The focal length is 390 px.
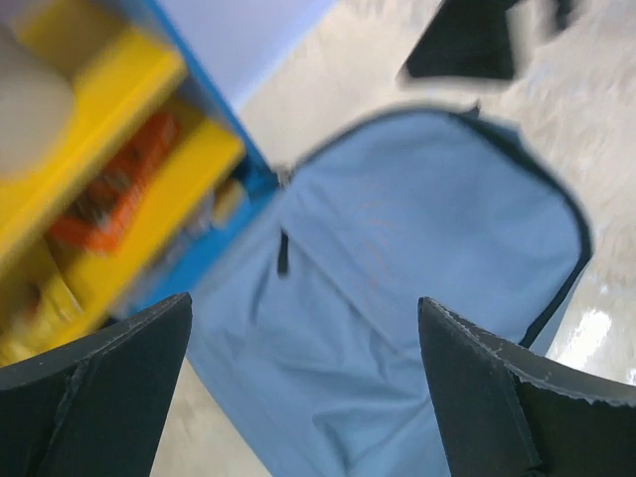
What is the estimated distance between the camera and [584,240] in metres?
0.35

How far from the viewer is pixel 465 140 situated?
42.1 centimetres

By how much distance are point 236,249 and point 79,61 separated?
22.5cm

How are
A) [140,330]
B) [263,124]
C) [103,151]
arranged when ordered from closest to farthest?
[140,330]
[103,151]
[263,124]

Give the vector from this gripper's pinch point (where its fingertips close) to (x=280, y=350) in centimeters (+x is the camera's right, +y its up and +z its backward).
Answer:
(-3.2, -7.6, -21.0)

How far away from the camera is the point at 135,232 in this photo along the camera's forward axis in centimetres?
42.9

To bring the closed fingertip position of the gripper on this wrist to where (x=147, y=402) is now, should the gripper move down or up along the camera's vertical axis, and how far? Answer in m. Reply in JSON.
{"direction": "down", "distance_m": 0.022}

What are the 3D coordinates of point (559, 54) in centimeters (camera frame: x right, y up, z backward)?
(34.2, 27.3, -55.7)

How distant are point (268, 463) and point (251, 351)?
0.10 m

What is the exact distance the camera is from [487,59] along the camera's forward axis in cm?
22.5

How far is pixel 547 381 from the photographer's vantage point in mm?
73

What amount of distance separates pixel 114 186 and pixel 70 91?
0.391 ft

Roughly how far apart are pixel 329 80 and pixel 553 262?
43.5 cm

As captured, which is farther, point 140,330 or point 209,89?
point 209,89

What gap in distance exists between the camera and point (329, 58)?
25.19 inches

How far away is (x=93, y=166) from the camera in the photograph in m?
0.32

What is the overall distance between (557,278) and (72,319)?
0.48 m

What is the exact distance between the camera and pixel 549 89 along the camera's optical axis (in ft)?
1.78

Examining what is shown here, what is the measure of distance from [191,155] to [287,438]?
0.32 meters

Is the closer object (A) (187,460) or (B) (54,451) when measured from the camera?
(B) (54,451)

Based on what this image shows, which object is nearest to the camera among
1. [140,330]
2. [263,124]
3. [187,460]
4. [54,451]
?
[54,451]

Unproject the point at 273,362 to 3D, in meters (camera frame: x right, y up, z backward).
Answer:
(-0.046, -0.110, -0.352)

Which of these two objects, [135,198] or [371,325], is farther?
[135,198]

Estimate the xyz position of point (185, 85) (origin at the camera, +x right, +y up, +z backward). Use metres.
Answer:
(-0.149, 0.166, -0.411)

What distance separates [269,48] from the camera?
639 millimetres

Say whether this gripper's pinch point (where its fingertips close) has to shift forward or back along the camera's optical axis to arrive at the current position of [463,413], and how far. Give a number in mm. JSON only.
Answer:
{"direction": "back", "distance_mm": 47}

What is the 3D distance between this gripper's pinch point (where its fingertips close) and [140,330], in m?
0.06
